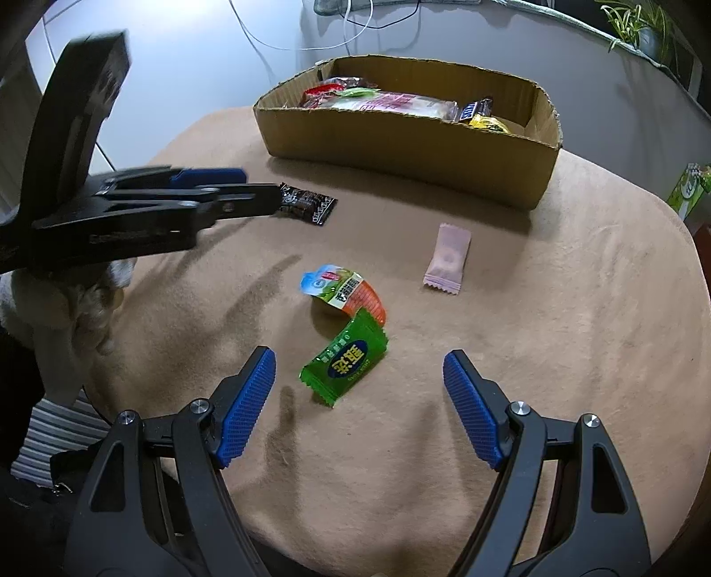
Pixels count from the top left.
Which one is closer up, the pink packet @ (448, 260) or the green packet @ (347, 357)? The green packet is the nearer one.
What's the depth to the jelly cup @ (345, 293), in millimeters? Maybe 135 millimeters.
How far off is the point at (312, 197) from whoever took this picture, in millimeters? Looks like 200 millimeters.
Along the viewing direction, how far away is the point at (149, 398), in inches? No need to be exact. That's 5 inches.
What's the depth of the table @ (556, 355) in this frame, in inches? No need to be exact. 5 inches from the camera.
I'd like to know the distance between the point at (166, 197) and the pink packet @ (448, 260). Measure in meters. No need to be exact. Close to 0.16 meters.
